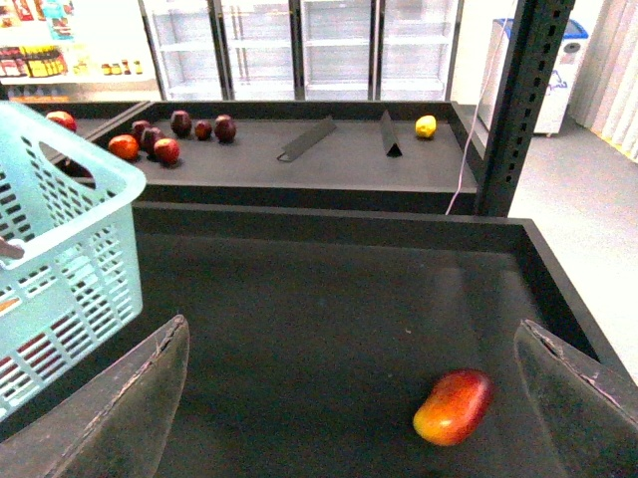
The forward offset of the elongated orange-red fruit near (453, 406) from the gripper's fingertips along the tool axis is 22.4 centimeters.
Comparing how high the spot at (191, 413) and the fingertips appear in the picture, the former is lower.
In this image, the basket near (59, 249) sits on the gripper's left.
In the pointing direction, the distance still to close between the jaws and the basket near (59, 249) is 20.2 centimeters.
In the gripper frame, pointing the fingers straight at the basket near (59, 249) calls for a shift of 22.3 centimeters to the left and 9.7 centimeters down.
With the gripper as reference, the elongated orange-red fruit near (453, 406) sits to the right.
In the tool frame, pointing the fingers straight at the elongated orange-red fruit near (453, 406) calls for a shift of 14.6 centimeters to the right and 32.1 centimeters down.
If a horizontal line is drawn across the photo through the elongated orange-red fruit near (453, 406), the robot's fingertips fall above it.
